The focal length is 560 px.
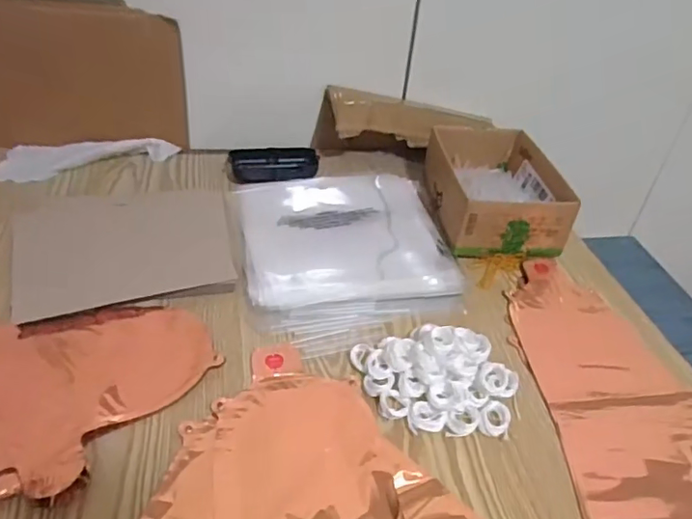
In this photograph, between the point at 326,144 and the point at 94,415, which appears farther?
the point at 326,144

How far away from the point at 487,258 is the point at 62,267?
0.436 m

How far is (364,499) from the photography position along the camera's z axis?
0.384m

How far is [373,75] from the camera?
0.800 metres

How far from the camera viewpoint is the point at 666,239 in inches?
57.03

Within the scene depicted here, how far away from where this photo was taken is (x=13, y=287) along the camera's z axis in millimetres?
514

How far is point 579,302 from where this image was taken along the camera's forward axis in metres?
0.568

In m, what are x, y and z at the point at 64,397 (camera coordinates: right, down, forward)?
(-0.212, 0.104, 0.421)

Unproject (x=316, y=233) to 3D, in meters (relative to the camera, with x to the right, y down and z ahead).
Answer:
(-0.033, -0.028, 0.612)

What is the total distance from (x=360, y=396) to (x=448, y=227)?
0.250 m

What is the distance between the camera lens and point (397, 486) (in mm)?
393

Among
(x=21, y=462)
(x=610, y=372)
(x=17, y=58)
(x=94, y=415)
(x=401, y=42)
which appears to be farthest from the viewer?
(x=401, y=42)

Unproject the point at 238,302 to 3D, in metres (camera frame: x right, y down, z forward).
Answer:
(-0.101, 0.041, 0.529)

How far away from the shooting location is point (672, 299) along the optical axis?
2.067 ft

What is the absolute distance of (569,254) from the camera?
24.80 inches

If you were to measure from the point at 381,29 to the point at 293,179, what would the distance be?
0.259 meters

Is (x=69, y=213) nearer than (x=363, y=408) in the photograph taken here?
No

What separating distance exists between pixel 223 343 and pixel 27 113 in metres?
0.455

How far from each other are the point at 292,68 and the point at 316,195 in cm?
22.8

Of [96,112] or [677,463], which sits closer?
[677,463]

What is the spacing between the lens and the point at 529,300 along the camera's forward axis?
0.563 m

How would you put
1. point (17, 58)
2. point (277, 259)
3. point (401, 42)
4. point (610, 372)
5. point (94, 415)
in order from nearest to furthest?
point (94, 415), point (610, 372), point (277, 259), point (17, 58), point (401, 42)

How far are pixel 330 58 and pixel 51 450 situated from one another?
60.7 centimetres
